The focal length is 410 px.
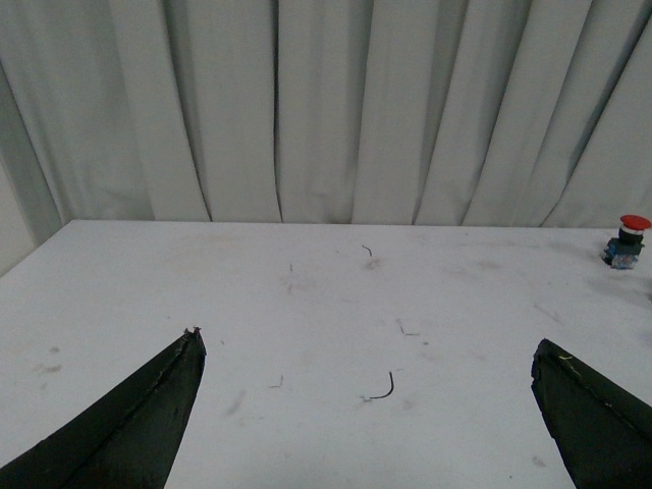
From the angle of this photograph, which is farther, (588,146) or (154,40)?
(588,146)

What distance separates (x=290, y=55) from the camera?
1.750ft

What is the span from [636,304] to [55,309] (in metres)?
0.747

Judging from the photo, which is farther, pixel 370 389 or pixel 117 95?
pixel 117 95

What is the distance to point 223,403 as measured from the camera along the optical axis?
0.386m

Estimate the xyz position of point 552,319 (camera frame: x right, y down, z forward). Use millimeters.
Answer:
(283, 86, 504)

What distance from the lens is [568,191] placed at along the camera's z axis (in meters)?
0.656

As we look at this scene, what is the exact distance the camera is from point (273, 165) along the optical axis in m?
0.634

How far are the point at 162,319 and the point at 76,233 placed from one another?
293mm

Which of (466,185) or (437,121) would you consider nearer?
(437,121)

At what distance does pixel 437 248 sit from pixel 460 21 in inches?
12.47

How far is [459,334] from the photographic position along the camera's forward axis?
0.477m

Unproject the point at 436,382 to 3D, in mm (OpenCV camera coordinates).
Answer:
(113, 135, 415)

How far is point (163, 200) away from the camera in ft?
2.186

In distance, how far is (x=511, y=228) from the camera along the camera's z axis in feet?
2.312

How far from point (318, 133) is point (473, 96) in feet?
0.733

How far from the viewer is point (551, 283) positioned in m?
0.568
